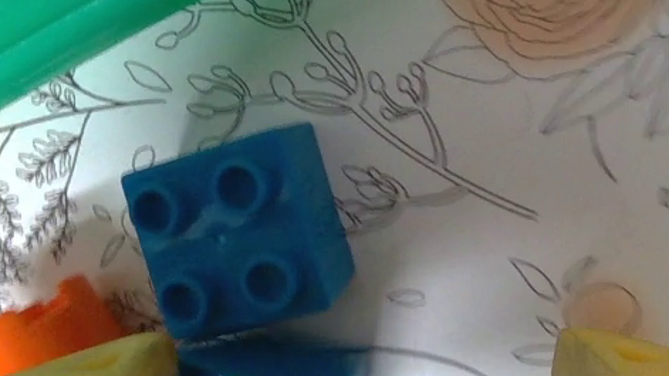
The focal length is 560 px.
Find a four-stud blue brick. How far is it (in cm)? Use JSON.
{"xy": [239, 233], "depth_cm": 9.3}
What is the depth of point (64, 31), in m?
0.082
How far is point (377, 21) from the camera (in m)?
0.104
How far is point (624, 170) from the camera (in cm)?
9.7
